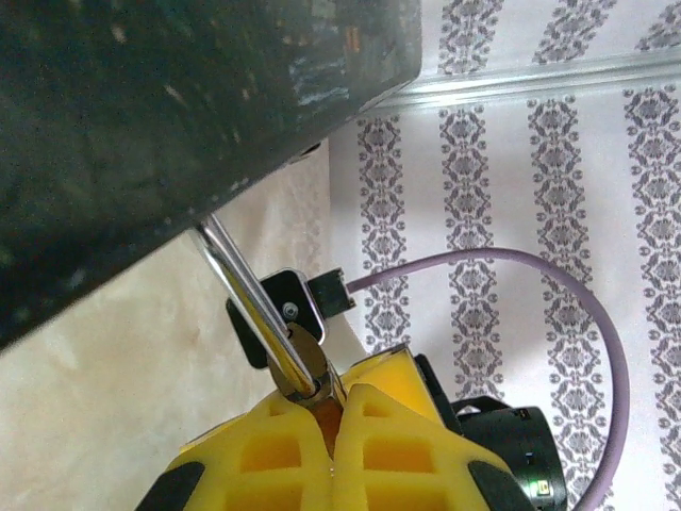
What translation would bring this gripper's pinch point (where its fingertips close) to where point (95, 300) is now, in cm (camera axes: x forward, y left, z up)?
(6.2, 9.0, 1.9)

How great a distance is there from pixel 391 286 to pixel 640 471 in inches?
16.66

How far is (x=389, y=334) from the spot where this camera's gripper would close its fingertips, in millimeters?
573

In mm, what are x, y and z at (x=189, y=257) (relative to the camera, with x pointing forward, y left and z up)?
(224, 77, 1)

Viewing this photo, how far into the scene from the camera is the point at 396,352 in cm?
13.8

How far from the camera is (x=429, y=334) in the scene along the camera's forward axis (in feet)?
2.11

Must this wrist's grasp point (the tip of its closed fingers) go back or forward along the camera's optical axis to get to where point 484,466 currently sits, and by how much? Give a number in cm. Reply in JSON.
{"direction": "back", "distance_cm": 3.2}

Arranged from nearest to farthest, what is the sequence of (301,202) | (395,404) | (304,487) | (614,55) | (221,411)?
(304,487) → (395,404) → (221,411) → (301,202) → (614,55)

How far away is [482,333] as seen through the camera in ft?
2.06

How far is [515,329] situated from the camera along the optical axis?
62.0 cm

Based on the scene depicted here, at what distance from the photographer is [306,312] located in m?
0.20

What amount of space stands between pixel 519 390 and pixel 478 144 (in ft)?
1.24

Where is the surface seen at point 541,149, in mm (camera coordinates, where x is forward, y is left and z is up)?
(640, -319, 168)

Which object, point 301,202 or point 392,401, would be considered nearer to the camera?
point 392,401

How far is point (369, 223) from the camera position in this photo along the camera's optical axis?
2.228 feet

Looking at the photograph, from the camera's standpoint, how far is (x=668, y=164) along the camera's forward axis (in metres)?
0.60

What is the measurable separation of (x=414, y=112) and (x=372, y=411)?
67.2cm

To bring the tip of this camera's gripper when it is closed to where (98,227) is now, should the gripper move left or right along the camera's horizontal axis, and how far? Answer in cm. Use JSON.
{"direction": "left", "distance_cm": 2.2}

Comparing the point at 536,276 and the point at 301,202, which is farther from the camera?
the point at 536,276

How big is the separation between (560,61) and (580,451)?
22.21 inches

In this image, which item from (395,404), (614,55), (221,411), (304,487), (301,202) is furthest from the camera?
(614,55)

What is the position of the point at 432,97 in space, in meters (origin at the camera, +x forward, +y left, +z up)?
(0.662, -0.157, 0.256)

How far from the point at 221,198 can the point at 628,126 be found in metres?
0.75

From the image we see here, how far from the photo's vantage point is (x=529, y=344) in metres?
0.61

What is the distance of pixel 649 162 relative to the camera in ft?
1.99

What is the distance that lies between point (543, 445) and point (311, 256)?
319 mm

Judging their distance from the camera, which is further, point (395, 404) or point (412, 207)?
point (412, 207)
